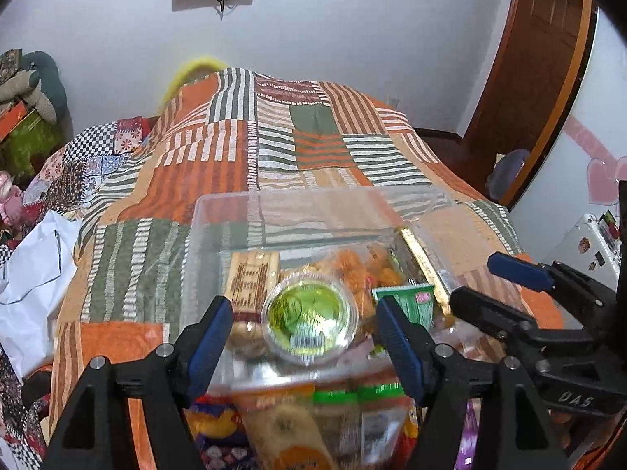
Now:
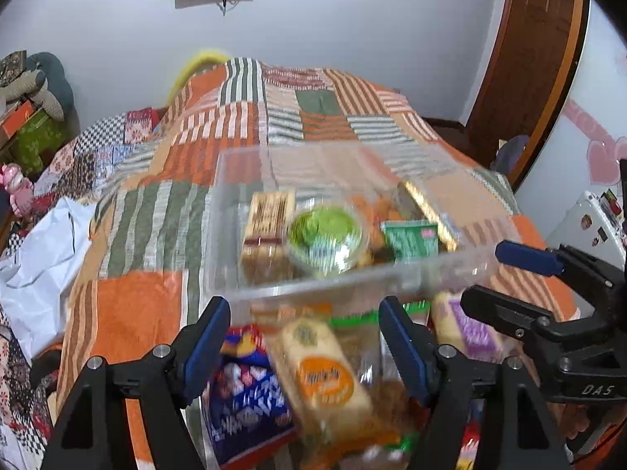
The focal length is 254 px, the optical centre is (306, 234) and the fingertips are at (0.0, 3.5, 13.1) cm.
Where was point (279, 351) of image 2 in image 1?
[259, 438]
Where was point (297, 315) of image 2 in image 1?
[277, 402]
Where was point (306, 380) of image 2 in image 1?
out of view
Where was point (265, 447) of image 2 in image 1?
out of view
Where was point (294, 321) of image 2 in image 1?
[273, 409]
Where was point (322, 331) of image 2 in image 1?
[303, 420]
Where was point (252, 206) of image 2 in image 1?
[232, 269]
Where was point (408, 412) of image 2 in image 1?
out of view
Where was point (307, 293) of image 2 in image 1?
[287, 387]
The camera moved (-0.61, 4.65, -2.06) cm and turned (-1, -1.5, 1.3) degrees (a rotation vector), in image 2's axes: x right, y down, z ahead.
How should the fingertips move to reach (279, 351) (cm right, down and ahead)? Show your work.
In image 1: (259, 438)
Lens distortion: too large to triangulate
Estimated depth ≈ 12.7 cm
Right of the camera ≈ -1.4 cm
Down from the camera ≈ 6.3 cm
From the fingertips = (right, down, depth) - fingertips = (-1.4, 6.3, 12.7) - (0.0, 3.5, 13.1) = (-1.4, 2.8, -0.4) cm
If I closed now, would that point be between the fingertips? no
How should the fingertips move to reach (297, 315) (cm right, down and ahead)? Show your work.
In image 1: (277, 402)
Lens distortion: too large to triangulate
Estimated depth ≈ 14.4 cm
Right of the camera = (x - centre x) × depth / focal length = (297 - 306) × 14.4 / 254 = -0.5 cm
Down from the camera = (y - centre y) × depth / focal length = (315 - 234) × 14.4 / 254 = 4.6 cm
From the fingertips = (right, down, depth) - fingertips = (-0.5, 4.6, 14.4) - (0.0, 3.5, 13.1) = (-0.5, 1.1, 1.3) cm
If I closed now, would that point be between the fingertips? maybe
